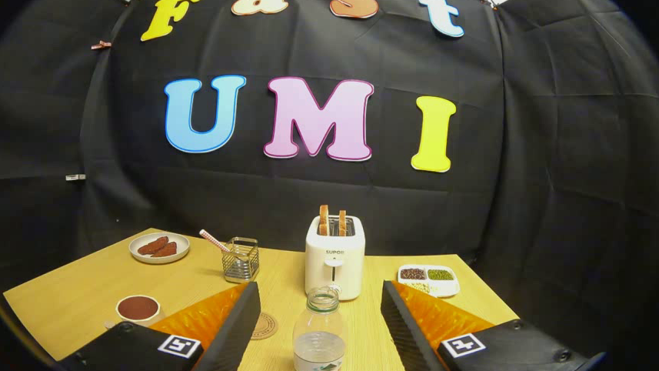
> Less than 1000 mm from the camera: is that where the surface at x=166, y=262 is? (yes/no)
Yes.
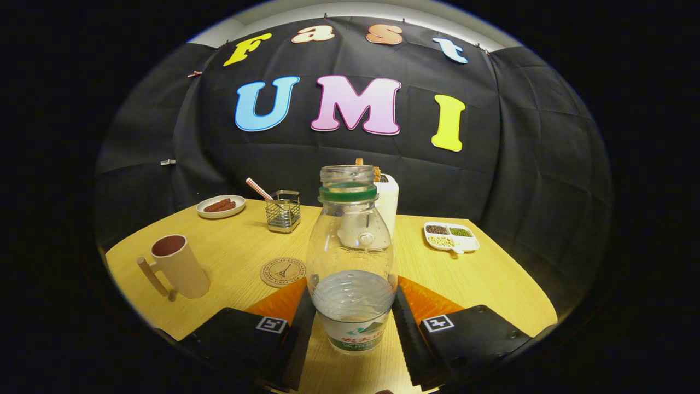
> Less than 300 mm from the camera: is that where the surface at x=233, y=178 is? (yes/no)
No.
